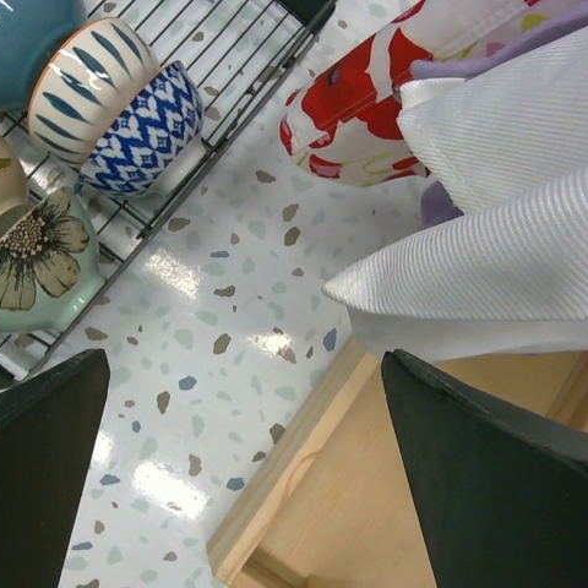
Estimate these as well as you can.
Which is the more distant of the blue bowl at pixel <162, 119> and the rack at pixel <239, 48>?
The rack.

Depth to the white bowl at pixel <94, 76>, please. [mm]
Approx. 308 mm.

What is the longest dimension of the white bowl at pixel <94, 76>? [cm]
Approx. 10.1 cm.

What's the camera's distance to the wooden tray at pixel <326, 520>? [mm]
Approx. 439 mm.

